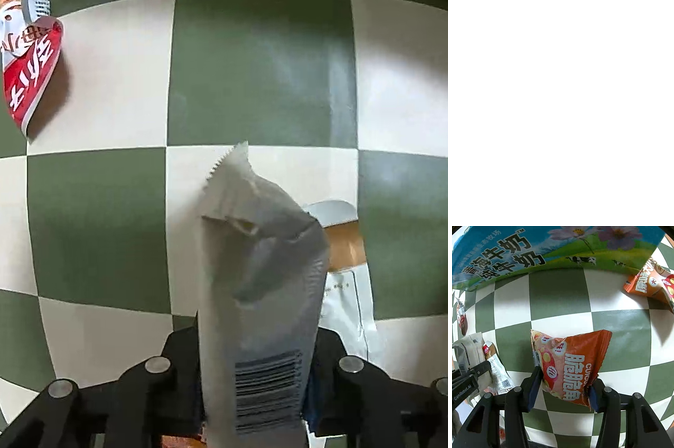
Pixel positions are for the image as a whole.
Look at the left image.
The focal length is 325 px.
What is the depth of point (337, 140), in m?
0.117
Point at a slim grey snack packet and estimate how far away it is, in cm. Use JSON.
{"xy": [262, 309], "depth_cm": 6.2}
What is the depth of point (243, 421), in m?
0.070
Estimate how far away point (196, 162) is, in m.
0.121
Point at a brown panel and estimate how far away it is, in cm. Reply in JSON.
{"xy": [346, 261], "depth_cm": 12.2}
